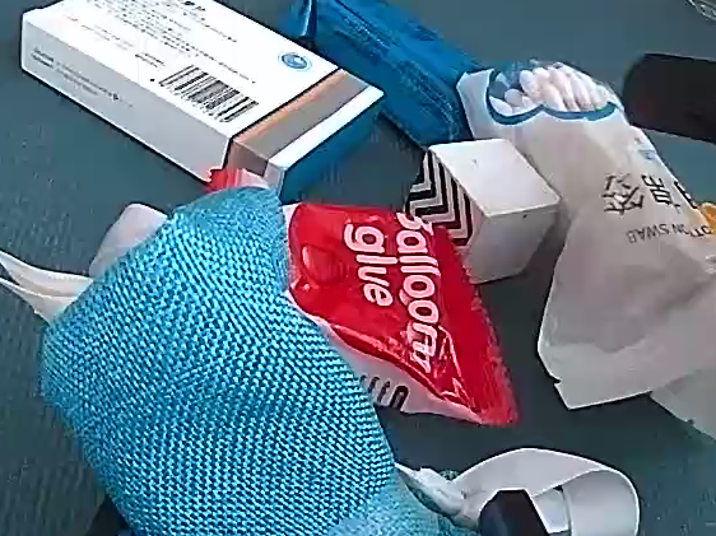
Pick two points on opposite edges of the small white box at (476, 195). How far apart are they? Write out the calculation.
Physical span: about 4.3 cm
Edge pixels: (432, 149), (533, 256)
Apparent span = sqrt((533 - 432)^2 + (256 - 149)^2) = 147 px
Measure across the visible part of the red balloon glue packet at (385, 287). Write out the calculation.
Physical span: about 6.9 cm
Edge pixels: (313, 202), (503, 426)
Apparent span = sqrt((503 - 313)^2 + (426 - 202)^2) = 294 px
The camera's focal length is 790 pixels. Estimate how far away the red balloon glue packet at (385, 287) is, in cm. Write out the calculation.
Distance from the camera = focal length * physical span / apparent span = 790 * 6.9 / 294 = 18.5 cm
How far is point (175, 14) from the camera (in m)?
0.242
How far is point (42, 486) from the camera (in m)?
0.145
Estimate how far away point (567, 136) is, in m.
0.217
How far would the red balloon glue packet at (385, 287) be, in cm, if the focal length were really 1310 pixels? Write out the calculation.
Distance from the camera = focal length * physical span / apparent span = 1310 * 6.9 / 294 = 30.7 cm
